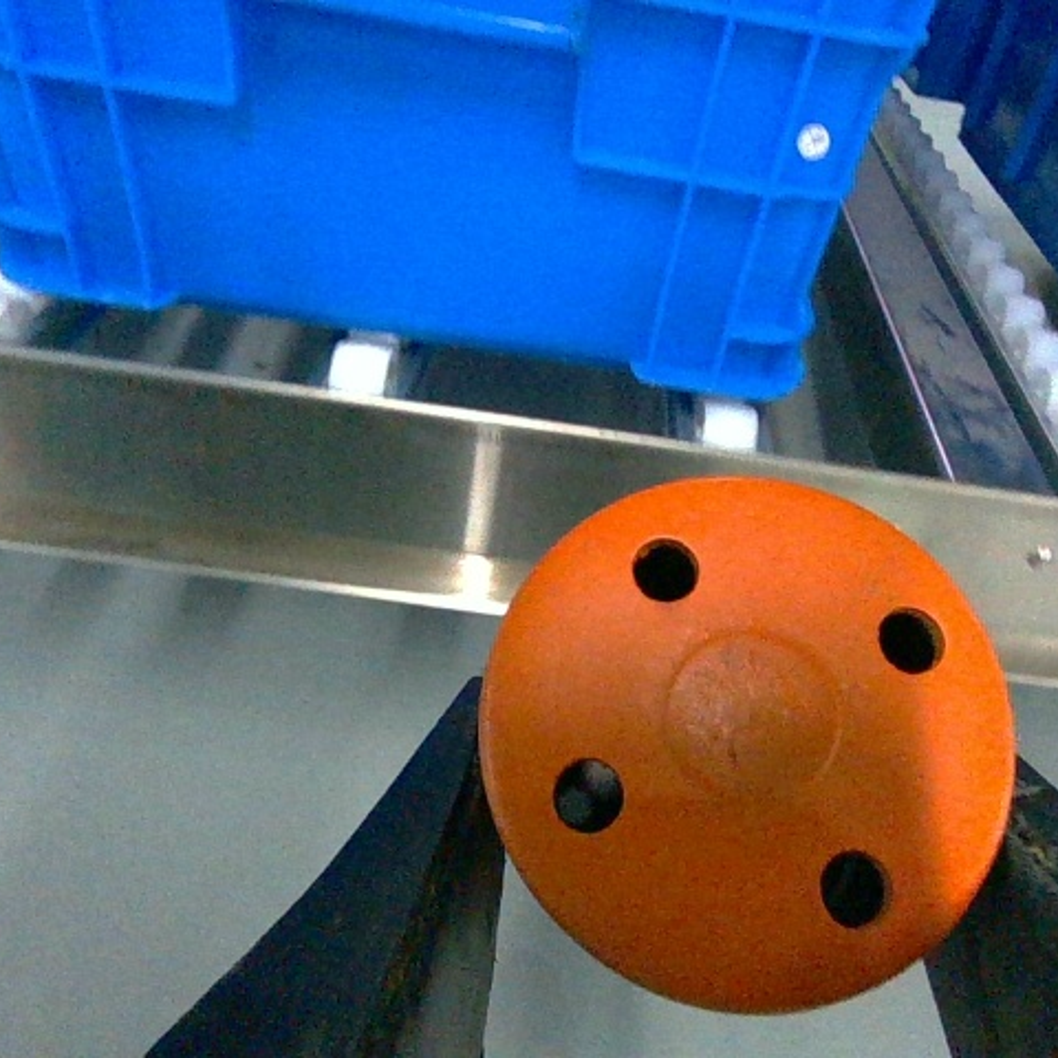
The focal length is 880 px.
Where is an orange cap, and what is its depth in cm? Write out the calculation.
Position in the image: (746, 739)
Opposite edges: (479, 746), (1015, 746)
Apparent span = 1015 − 479 = 536 px
True span ≈ 4.4 cm
Distance from the camera = focal length × true span / apparent span = 880 × 4.4 / 536 = 7.2 cm
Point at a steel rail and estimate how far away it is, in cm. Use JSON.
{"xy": [192, 472], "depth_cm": 29.2}
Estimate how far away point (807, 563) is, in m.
0.075
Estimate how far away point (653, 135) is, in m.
0.278
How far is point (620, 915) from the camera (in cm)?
7.0
